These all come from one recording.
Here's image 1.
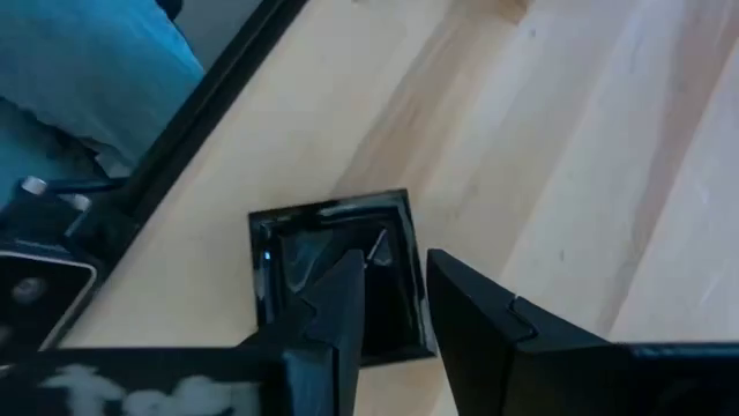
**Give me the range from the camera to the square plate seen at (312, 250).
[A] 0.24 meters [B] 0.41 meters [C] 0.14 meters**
[C]

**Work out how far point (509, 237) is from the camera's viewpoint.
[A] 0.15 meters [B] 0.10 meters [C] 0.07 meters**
[A]

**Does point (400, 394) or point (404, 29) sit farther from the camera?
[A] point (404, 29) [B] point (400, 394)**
[A]

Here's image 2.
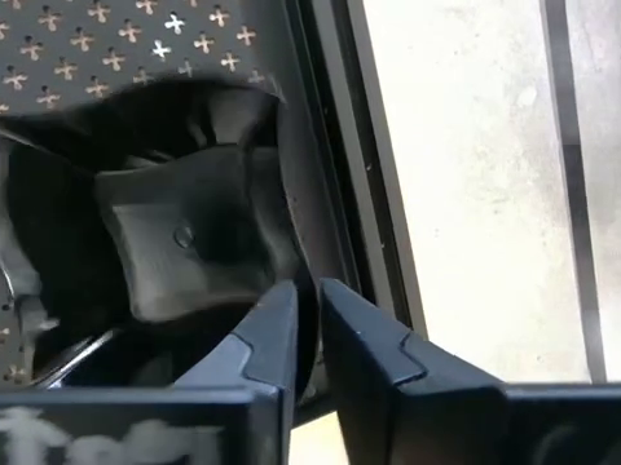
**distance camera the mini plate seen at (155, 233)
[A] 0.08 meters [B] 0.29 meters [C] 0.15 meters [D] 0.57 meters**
[C]

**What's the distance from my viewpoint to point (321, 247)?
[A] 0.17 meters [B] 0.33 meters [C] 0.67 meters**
[A]

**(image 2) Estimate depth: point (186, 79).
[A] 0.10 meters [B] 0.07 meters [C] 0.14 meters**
[C]

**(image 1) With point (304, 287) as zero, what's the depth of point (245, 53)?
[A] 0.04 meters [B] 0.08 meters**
[A]

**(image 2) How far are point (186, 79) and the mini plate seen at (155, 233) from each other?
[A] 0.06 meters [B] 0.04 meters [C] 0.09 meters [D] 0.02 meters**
[A]

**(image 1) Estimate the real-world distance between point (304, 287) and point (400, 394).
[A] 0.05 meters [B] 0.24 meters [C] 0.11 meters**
[A]

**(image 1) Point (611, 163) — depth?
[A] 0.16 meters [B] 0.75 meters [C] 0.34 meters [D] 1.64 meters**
[A]

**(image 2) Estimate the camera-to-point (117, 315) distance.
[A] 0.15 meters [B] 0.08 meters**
[A]

